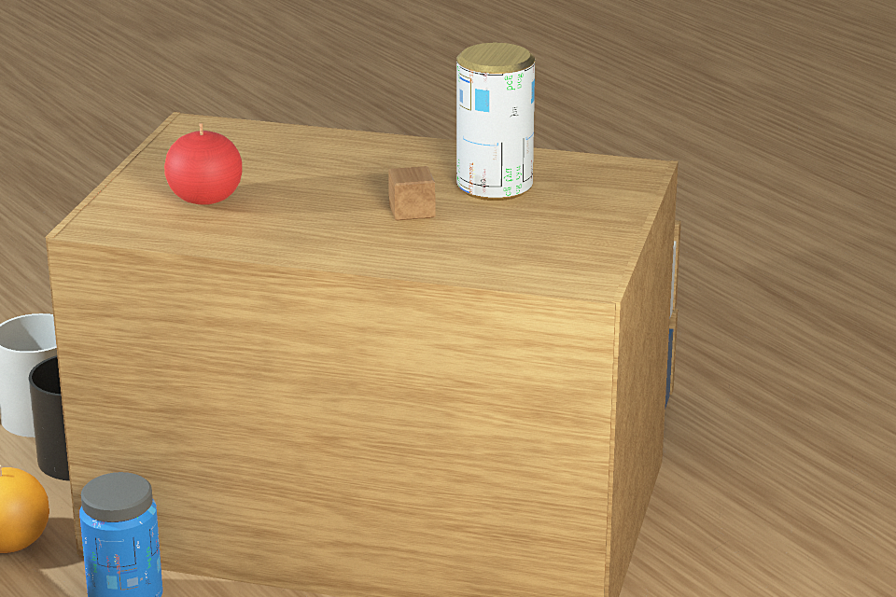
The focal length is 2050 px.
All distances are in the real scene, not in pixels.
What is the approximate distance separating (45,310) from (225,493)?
1.919 ft

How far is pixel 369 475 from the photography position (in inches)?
67.14

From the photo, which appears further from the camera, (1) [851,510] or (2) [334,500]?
(1) [851,510]

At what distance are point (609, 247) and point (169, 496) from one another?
441mm

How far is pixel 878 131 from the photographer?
2.713 meters

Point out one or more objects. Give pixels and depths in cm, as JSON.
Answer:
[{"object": "can", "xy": [495, 120], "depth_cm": 171.4}]

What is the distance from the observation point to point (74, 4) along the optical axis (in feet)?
10.460

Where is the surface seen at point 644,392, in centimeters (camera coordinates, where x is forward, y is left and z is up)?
(178.0, -17.1, -8.2)

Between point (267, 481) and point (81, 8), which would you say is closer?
point (267, 481)

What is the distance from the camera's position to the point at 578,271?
1627mm

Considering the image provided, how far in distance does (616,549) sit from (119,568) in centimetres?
41.8

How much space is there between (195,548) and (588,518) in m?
0.357

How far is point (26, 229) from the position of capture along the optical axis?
2443 mm

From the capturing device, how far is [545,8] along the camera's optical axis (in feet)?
10.381

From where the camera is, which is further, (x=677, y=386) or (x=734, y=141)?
(x=734, y=141)

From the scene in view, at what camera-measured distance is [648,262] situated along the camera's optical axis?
5.606 ft

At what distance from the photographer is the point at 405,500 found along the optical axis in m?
1.707

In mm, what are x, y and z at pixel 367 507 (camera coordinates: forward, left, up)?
(1720, 68, -176)
